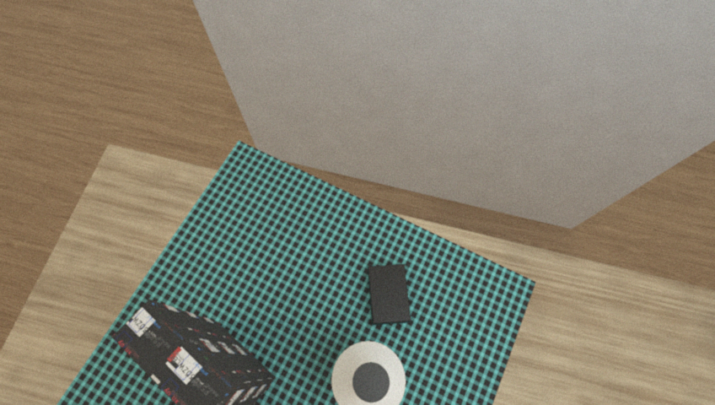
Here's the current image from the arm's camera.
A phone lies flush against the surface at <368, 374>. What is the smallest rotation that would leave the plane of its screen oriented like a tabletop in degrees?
0
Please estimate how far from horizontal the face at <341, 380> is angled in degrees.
58
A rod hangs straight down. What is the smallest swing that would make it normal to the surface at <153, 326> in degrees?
0
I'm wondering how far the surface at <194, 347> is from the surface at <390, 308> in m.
0.238
